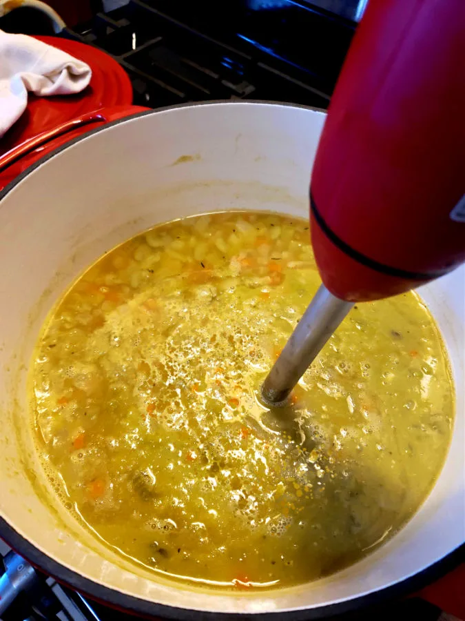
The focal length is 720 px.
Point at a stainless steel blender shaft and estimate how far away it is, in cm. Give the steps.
Pixel: (304, 345)
Edge pixels: (267, 403), (335, 297)
Size in pixels = sqrt((335 - 267)^2 + (403 - 297)^2) = 126 px
True size: about 8.0 cm
Depth = focal length * true size / size in pixels = 720 * 8.0 / 126 = 45.7 cm
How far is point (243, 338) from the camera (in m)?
0.633
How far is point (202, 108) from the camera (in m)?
0.646
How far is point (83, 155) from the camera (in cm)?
61.0
